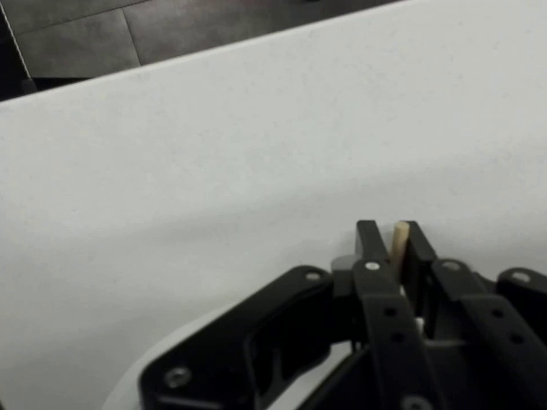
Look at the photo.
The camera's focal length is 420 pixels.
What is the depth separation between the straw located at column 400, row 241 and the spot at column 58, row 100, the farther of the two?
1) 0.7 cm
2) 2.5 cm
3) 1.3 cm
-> 2
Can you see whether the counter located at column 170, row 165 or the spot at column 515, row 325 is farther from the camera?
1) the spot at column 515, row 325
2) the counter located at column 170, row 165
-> 2
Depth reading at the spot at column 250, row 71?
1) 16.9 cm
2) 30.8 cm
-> 1
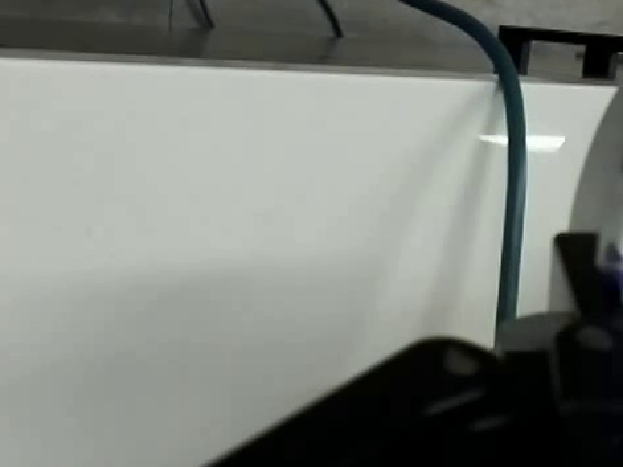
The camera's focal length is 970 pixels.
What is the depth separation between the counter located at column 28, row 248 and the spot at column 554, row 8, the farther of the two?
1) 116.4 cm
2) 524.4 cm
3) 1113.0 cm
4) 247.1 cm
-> 1
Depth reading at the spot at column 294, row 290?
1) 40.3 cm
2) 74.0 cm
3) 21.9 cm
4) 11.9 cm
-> 1
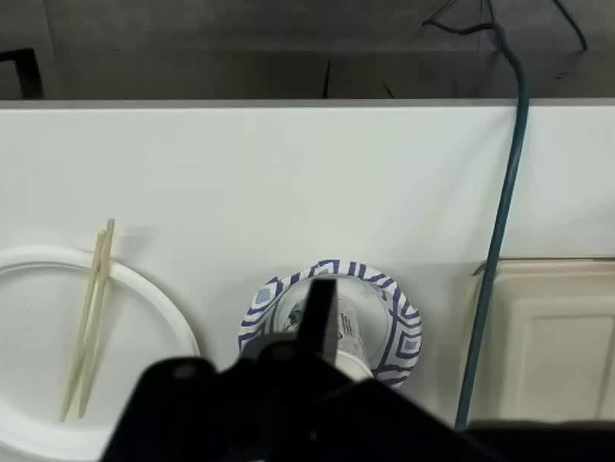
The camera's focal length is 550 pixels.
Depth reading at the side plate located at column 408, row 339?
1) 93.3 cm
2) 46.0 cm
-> 2
